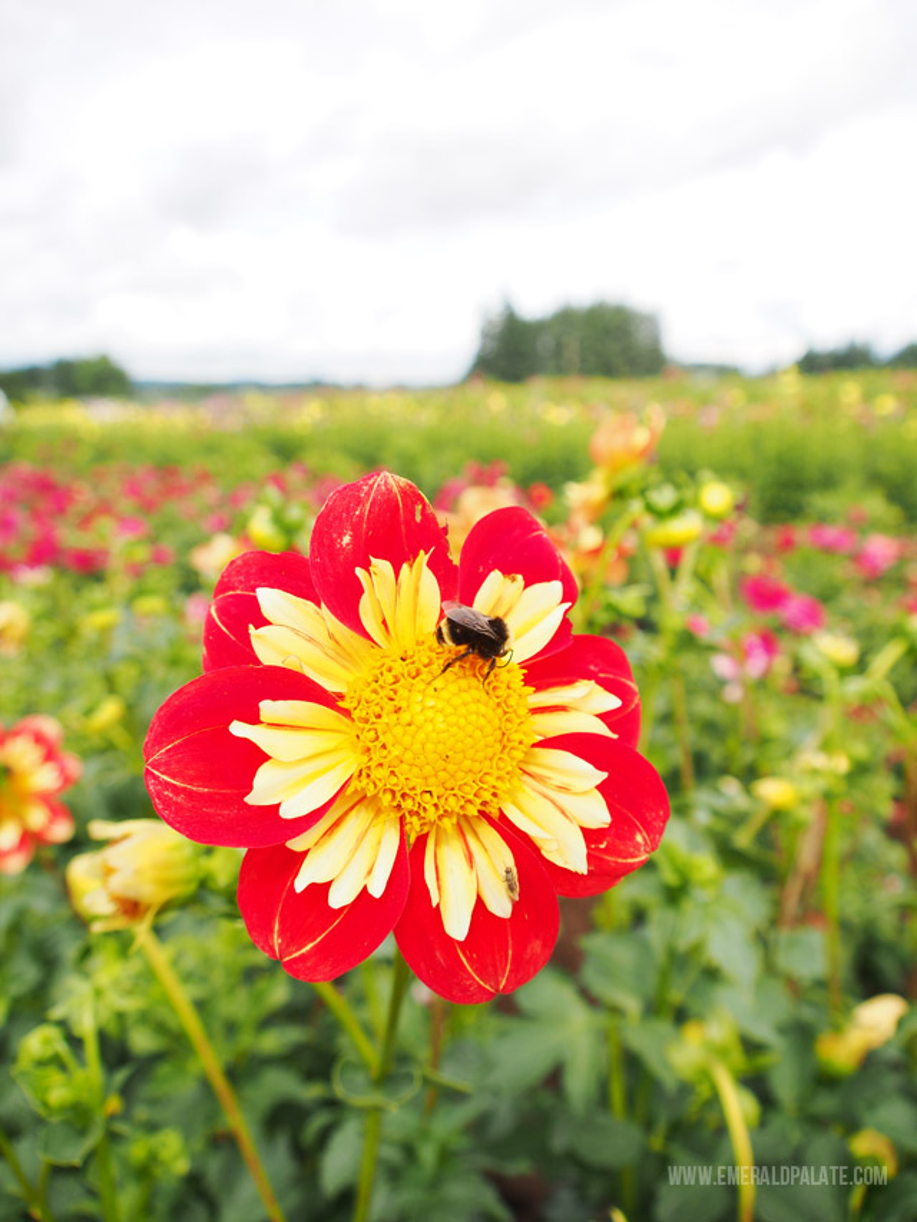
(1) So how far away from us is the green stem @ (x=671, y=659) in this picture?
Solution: The green stem @ (x=671, y=659) has a depth from the camera of 11.6 inches.
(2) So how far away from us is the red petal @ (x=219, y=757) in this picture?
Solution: The red petal @ (x=219, y=757) has a depth from the camera of 5.8 inches.
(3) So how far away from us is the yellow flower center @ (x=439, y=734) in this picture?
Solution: The yellow flower center @ (x=439, y=734) has a depth from the camera of 6.0 inches.
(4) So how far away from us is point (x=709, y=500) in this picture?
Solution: Point (x=709, y=500) has a depth from the camera of 12.1 inches.
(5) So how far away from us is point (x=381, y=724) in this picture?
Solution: Point (x=381, y=724) has a depth from the camera of 6.1 inches.
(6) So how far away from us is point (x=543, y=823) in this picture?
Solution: Point (x=543, y=823) has a depth from the camera of 5.9 inches.
